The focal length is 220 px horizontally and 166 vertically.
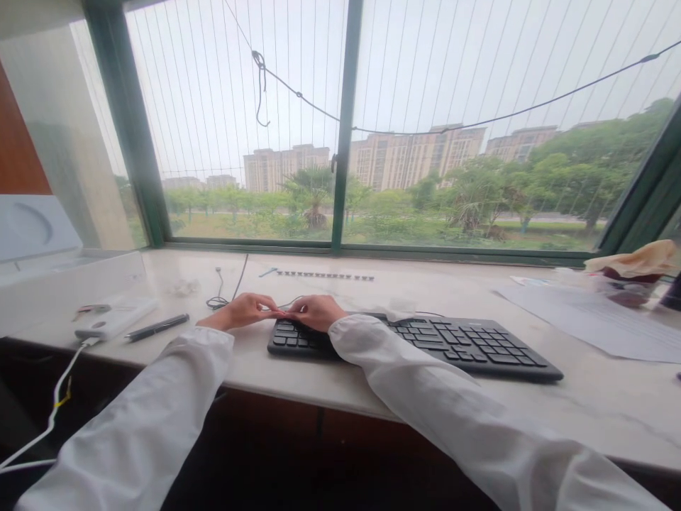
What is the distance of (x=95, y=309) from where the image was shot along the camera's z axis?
0.407m

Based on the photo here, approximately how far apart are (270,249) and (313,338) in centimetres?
81.5

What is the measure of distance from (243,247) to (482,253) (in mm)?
1052

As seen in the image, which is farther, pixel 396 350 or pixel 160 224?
pixel 160 224

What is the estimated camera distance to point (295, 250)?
1067 mm

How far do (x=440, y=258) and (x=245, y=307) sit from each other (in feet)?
2.842

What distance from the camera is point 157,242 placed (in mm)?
1002

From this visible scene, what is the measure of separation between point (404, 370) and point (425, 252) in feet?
2.576

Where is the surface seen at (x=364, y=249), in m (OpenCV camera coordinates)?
(0.091, -0.035, 0.973)

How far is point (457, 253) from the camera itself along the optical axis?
1021mm

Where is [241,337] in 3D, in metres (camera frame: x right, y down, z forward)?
(-0.192, 0.212, 0.399)

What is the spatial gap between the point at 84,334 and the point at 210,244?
82.3 centimetres

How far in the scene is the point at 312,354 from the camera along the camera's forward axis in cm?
35.5

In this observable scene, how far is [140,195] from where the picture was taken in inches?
34.46

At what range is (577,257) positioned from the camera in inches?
39.20

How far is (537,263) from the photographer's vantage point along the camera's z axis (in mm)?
1019

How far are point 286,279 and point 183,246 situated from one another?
0.795 m

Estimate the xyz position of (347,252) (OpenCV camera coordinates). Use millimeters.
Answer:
(21, -17, 979)

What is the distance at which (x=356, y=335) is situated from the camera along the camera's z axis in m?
0.333

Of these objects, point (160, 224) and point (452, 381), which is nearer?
point (452, 381)
